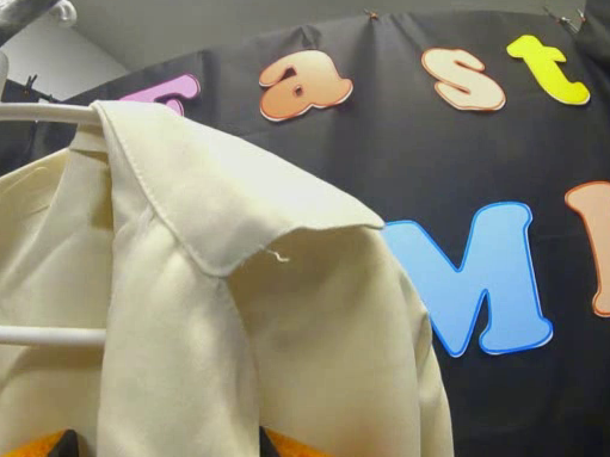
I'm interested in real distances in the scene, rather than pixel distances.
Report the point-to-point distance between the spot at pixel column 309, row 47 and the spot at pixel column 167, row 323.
~104.7cm
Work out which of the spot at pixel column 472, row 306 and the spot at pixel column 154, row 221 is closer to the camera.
The spot at pixel column 154, row 221
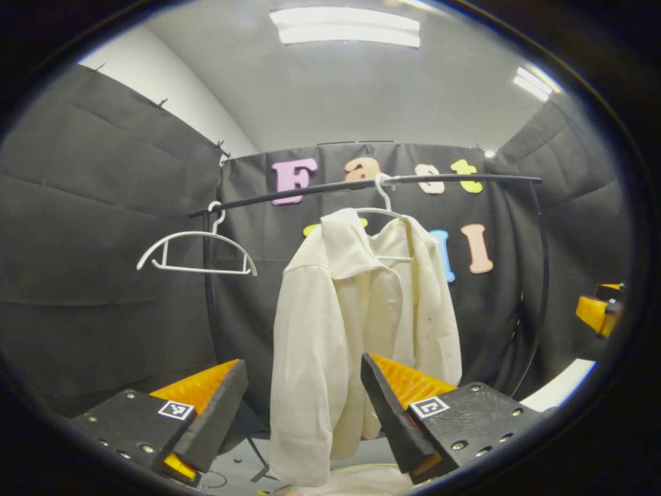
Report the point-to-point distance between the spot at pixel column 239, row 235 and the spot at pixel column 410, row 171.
~107.0cm
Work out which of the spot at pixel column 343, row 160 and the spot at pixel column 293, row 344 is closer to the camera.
The spot at pixel column 293, row 344
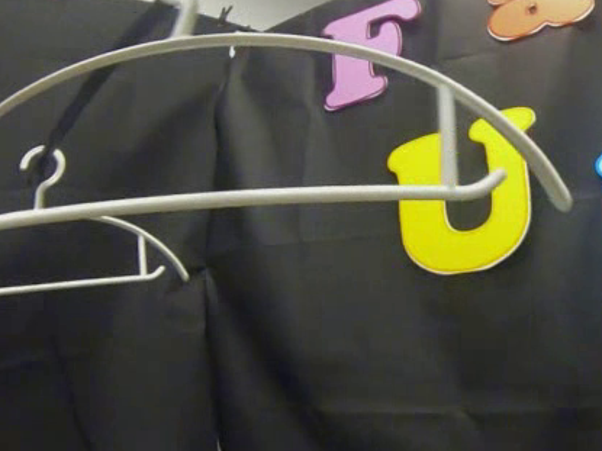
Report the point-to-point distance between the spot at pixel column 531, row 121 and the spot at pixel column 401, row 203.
~29.3cm
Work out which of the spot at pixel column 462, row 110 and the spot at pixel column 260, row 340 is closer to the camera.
The spot at pixel column 462, row 110
